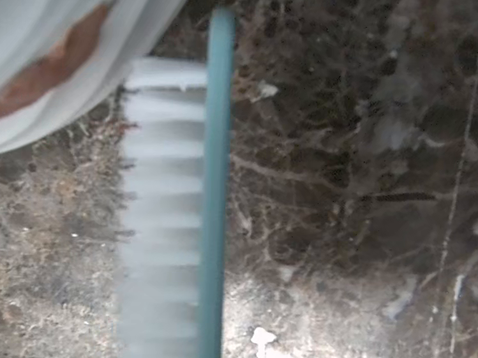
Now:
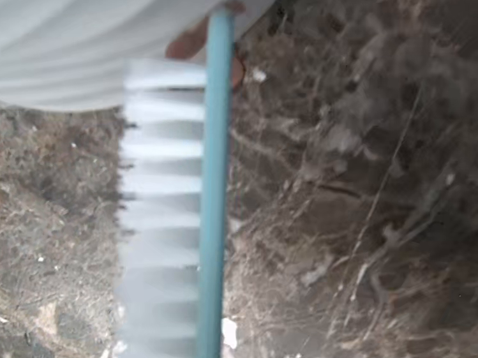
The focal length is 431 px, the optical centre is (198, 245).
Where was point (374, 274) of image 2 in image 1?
[475, 283]
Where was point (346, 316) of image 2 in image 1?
[450, 342]
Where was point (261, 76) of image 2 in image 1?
[270, 89]
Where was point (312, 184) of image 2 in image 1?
[368, 200]
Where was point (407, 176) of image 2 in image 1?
out of view
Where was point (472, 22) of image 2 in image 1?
out of view
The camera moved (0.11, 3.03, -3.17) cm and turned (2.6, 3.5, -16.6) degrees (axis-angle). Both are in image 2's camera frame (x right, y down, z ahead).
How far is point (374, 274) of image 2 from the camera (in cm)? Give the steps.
Match in image 1: (475, 283)
Lens distortion: small
Without the rotation = (475, 283) rotated by (-2.6, -3.5, 16.6) degrees = (418, 373)
Parallax in y = 373 − 274 = 99 px
Pixels from centre = 373 − 245 = 128 px
Depth = (focal length × move down − pixels from centre × move ahead) / parallax = (431 × 3.03 − 128 × (-3.17)) / 99 = (1305.93 − (-405.76)) / 99 = 1711.69 / 99 = 17.3 cm
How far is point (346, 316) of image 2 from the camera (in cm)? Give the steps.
Match in image 1: (450, 342)
Lens distortion: small, but non-square pixels can throw off triangulation
Depth ≈ 17.7 cm
